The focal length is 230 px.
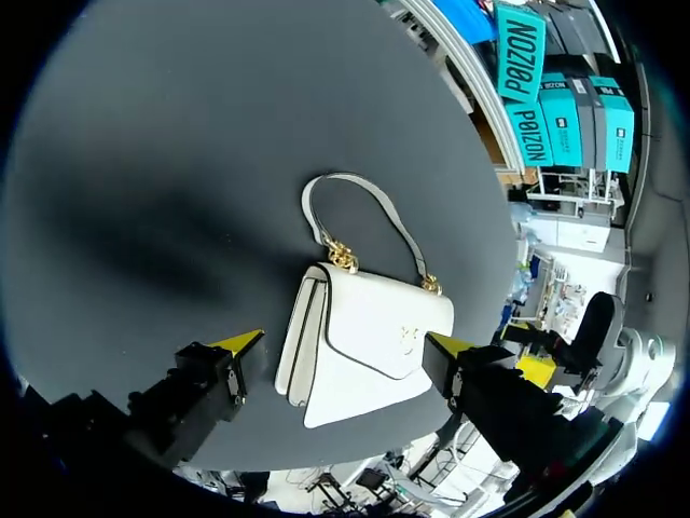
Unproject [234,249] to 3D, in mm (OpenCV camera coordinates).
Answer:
(-83, -5, 160)

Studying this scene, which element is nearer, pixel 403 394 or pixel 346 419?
pixel 403 394

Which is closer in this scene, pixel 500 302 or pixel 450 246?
pixel 450 246

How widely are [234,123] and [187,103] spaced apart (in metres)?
0.047

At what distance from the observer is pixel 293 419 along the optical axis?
0.209 metres

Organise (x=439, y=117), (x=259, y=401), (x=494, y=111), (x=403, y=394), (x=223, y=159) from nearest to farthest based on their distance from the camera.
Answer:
(x=223, y=159) < (x=259, y=401) < (x=403, y=394) < (x=439, y=117) < (x=494, y=111)

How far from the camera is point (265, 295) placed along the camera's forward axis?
17.9 centimetres

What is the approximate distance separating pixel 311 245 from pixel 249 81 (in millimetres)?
159

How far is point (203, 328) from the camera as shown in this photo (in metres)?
0.150

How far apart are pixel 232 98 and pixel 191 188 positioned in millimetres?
80

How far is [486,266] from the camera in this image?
1.479ft

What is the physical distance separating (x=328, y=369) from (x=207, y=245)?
0.129 m

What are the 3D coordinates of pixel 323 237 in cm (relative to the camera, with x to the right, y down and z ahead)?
(-1.8, -1.7, 19.9)

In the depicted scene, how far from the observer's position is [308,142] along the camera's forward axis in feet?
0.592

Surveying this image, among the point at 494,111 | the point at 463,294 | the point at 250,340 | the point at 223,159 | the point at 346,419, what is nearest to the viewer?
the point at 250,340

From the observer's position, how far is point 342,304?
0.163 meters

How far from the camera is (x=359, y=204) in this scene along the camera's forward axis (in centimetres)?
22.0

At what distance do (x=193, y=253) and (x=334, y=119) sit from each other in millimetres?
171

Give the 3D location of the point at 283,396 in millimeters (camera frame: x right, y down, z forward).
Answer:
(-63, 144, 198)

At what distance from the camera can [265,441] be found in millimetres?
191

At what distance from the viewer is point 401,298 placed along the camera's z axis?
0.208 m

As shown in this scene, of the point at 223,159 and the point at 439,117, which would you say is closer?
the point at 223,159

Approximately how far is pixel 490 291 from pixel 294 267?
0.523m
